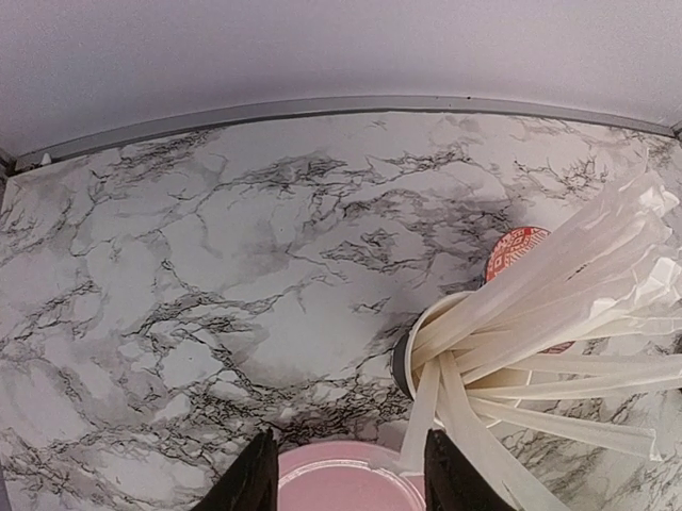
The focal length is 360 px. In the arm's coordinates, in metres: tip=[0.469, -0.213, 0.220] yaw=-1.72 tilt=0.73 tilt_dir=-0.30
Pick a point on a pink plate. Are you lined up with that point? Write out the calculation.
Pink plate: pixel (330, 476)
Spot straight below the gripper: (320, 395)
Offset right in the image ≈ 0.007 m
Offset up in the image ≈ -0.071 m
Image right, in the arm's axes = (cos(yaw), sin(yaw)) = (cos(-1.72), sin(-1.72)) = (-0.149, -0.989)
Image up, in the arm's axes = (-sin(yaw), cos(yaw)) = (0.989, -0.149)
Move = offset right · image right + offset up · image up = 0.007 · (-0.149, -0.989) + (-0.071) · (0.989, -0.149) = (-0.071, 0.004) m
Target = tip + move = (0.469, -0.213) + (-0.071, 0.004) = (0.398, -0.209) m
Distance to move = √((-0.071)² + 0.004²) = 0.071 m
Lined up (within 0.02 m)? 0.071 ≥ 0.02, so no
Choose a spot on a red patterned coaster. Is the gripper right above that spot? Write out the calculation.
Red patterned coaster: pixel (519, 240)
Spot straight below the gripper: (320, 395)
Offset right in the image ≈ 0.180 m
Offset up in the image ≈ 0.130 m
Image right, in the arm's axes = (cos(yaw), sin(yaw)) = (cos(-1.72), sin(-1.72)) = (-0.149, -0.989)
Image up, in the arm's axes = (-sin(yaw), cos(yaw)) = (0.989, -0.149)
Move = offset right · image right + offset up · image up = 0.180 · (-0.149, -0.989) + 0.130 · (0.989, -0.149) = (0.102, -0.197) m
Target = tip + move = (0.469, -0.213) + (0.102, -0.197) = (0.571, -0.410) m
Distance to move = √(0.102² + (-0.197)²) = 0.222 m
Lined up (within 0.02 m)? 0.222 ≥ 0.02, so no
